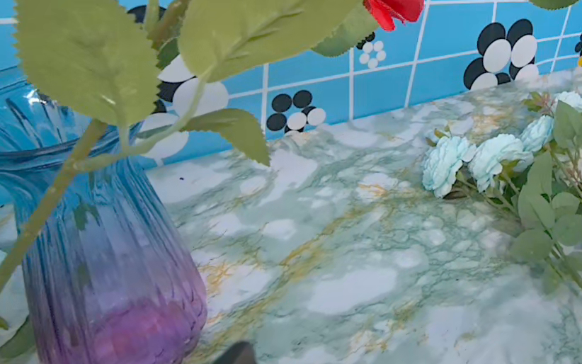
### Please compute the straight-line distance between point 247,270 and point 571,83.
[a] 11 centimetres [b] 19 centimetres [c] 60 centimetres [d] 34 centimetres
[c] 60 centimetres

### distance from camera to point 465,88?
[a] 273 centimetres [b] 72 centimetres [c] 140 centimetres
[b] 72 centimetres

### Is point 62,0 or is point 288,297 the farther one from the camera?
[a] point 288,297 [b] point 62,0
[a] point 288,297

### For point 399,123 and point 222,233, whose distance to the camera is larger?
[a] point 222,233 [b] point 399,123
[b] point 399,123

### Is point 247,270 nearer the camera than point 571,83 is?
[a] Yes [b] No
[a] Yes

